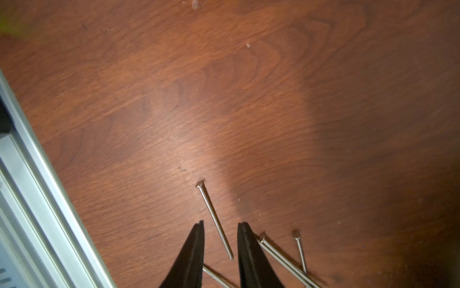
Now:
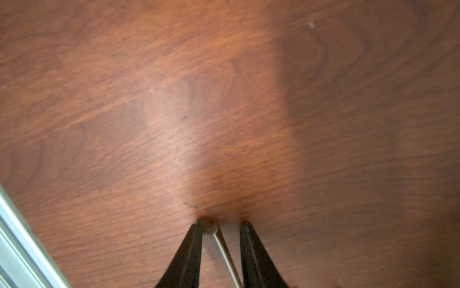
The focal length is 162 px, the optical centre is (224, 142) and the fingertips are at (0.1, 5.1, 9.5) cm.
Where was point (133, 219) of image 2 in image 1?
[143, 183]
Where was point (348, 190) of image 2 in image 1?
[288, 149]
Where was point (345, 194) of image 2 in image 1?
[286, 152]
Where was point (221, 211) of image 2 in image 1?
[204, 172]
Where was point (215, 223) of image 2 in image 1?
[201, 181]
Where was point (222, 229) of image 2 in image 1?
[206, 185]
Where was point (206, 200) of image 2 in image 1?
[193, 164]
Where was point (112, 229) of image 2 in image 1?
[127, 193]
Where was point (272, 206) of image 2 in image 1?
[238, 165]
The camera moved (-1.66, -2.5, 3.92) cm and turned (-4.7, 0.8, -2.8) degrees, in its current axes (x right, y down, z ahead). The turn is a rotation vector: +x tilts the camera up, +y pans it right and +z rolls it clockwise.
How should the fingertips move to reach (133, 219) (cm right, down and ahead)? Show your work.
In image 1: (143, 183)
Lens distortion: small
Without the rotation = (143, 183) rotated by (4.7, -0.8, 2.8) degrees = (140, 165)
Disparity in y = 165 - 219 = -54 px
Pixels from centre = 165 - 142 = 23 px
Depth = (focal length * move down - pixels from centre * move ahead) / disparity = (162 * (-2.5) - 23 * 3.92) / (-54) = (-405 - 90.16) / (-54) = -495.16 / (-54) = 9.2 cm
Right of the camera ~ -5.2 cm
Down from the camera ~ 4.1 cm
From the fingertips = (right, down, depth) - fingertips = (-5.2, 4.1, 9.2) - (0.1, 5.1, 9.5) = (-5.3, -1.0, -0.3) cm
If I closed now, would that point be between the fingertips? no
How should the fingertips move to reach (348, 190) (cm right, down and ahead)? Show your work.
In image 1: (288, 149)
Lens distortion: small
Without the rotation = (288, 149) rotated by (4.7, -0.8, 2.8) degrees = (285, 139)
Disparity in x = 285 - 348 = -63 px
Pixels from centre = 285 - 224 = 61 px
Depth = (focal length * move right - pixels from centre * move ahead) / disparity = (162 * (-1.66) - 61 * 3.92) / (-63) = (-268.92 - 239.12) / (-63) = -508.04 / (-63) = 8.1 cm
Right of the camera ~ 6.2 cm
Down from the camera ~ 2.2 cm
From the fingertips = (right, down, depth) - fingertips = (6.2, 2.2, 8.1) - (0.1, 5.1, 9.5) = (6.1, -2.9, -1.4) cm
If I closed now, would that point be between the fingertips? no
